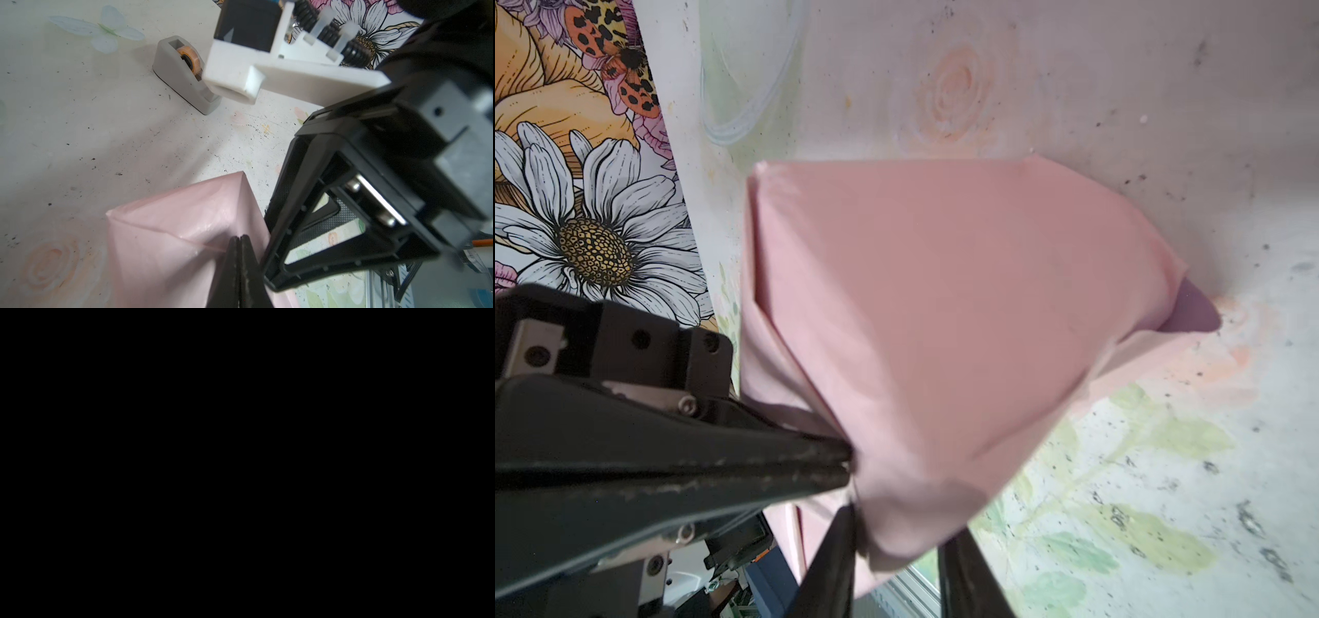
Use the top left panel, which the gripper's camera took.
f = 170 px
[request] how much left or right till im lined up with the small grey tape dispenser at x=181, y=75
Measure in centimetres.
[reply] 8.7 cm to the left
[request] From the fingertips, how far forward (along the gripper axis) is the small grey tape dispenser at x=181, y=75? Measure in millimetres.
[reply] ~227 mm
